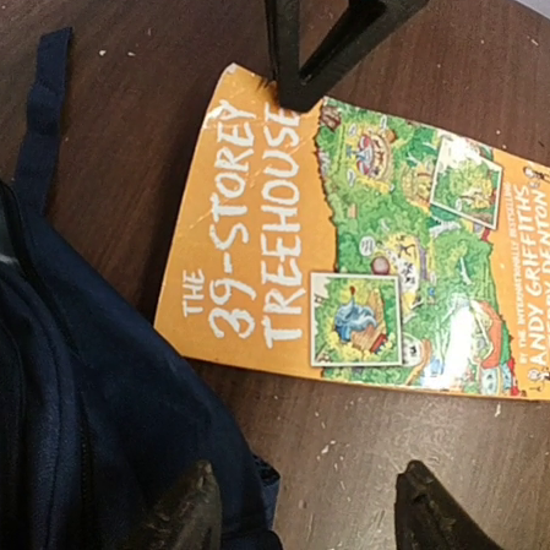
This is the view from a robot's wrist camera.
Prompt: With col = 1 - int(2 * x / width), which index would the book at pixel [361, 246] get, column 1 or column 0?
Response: Column 0.

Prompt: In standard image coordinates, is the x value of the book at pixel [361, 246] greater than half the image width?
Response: Yes.

